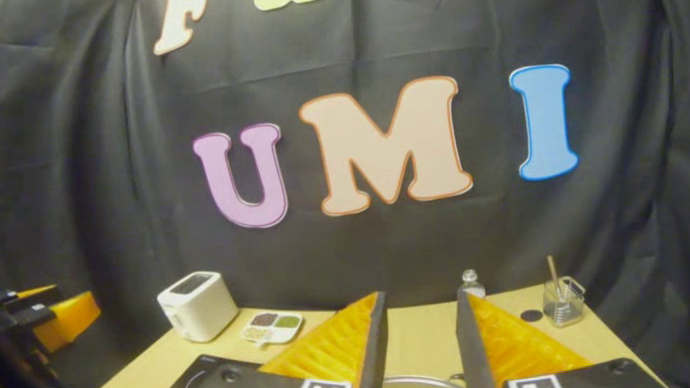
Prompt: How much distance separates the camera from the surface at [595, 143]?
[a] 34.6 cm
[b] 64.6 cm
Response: b

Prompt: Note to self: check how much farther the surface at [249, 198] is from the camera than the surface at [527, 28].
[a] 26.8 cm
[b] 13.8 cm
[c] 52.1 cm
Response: a

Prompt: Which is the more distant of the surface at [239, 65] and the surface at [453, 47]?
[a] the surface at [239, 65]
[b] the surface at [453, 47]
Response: a

